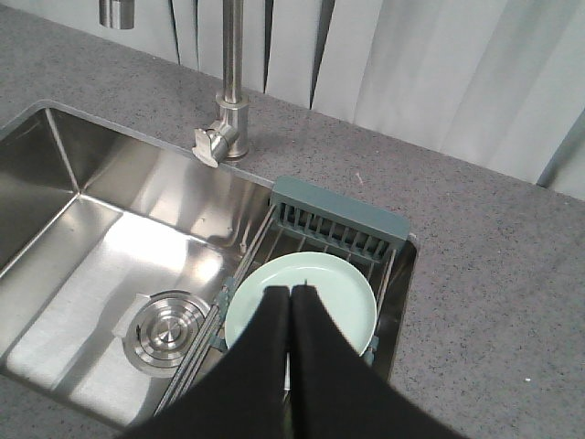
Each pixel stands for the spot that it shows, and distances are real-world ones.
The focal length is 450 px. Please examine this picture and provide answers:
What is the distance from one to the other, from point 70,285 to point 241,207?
0.981 ft

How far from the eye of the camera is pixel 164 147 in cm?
65.2

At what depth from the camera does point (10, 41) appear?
753 mm

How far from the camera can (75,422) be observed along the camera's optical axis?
0.414 metres

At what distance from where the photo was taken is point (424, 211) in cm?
62.1

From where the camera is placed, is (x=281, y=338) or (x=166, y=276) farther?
(x=166, y=276)

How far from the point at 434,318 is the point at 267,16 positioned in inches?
18.23

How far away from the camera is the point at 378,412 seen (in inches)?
2.57

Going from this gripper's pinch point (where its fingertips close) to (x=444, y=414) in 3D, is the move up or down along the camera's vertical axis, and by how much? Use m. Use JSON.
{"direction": "down", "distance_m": 0.175}

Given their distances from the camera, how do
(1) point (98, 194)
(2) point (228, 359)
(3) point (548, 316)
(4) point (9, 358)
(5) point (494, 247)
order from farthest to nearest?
1. (1) point (98, 194)
2. (4) point (9, 358)
3. (5) point (494, 247)
4. (3) point (548, 316)
5. (2) point (228, 359)

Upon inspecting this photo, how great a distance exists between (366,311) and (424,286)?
78 millimetres

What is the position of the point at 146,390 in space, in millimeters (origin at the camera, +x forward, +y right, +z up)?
(638, -205, -254)

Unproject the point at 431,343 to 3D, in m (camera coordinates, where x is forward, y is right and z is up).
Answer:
(0.501, 0.151, -0.149)

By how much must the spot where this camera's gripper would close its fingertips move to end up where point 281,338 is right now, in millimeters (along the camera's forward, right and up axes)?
(-31, -3, 4)

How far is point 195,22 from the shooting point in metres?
0.695

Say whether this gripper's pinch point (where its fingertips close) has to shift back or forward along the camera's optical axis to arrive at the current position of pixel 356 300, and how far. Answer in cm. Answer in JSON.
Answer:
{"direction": "forward", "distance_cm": 43.2}

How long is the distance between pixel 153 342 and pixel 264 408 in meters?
0.670

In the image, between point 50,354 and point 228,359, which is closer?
point 228,359

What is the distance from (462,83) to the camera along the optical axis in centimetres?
60.5

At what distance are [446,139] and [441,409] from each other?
0.388 meters

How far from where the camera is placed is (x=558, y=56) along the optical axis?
54.2cm

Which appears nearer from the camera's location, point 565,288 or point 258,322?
point 258,322

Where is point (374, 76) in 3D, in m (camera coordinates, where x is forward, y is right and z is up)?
(0.660, 0.117, 0.192)

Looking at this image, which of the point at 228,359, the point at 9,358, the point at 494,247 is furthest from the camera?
the point at 9,358

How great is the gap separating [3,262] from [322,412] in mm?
792

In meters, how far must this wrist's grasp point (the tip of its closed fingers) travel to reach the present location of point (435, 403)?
0.404

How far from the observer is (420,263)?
1.857 feet
